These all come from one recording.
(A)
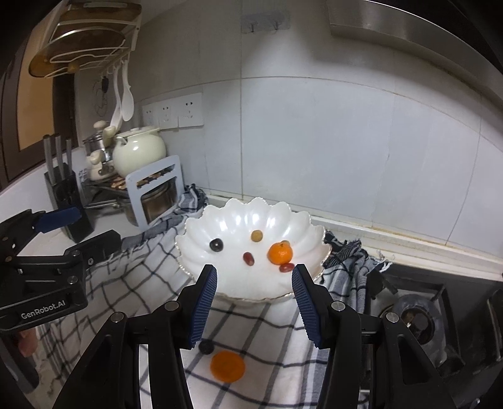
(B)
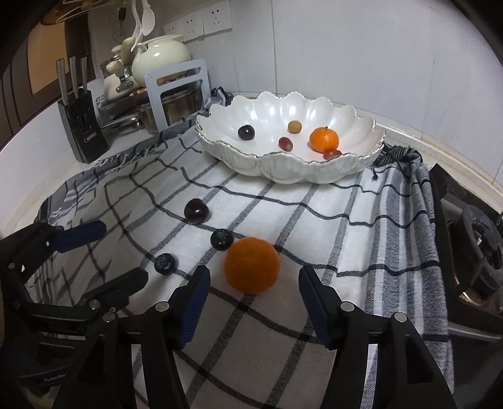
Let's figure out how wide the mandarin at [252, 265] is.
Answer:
0.043 meters
